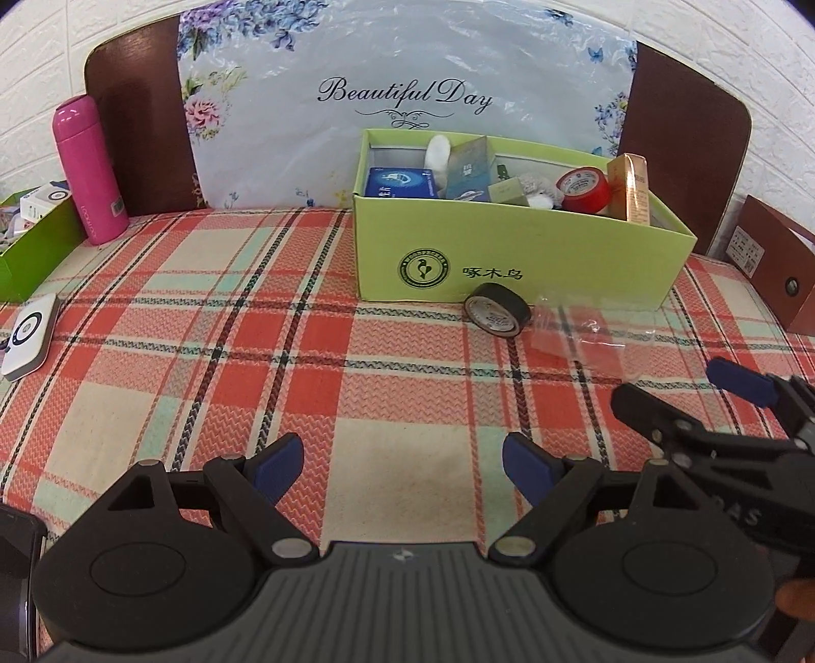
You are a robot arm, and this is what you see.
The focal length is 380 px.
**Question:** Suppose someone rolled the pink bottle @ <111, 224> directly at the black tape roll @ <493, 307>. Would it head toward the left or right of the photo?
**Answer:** right

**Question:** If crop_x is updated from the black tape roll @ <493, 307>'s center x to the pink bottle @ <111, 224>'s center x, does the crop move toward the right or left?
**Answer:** left

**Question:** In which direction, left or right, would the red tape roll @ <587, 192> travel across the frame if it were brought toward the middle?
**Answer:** left

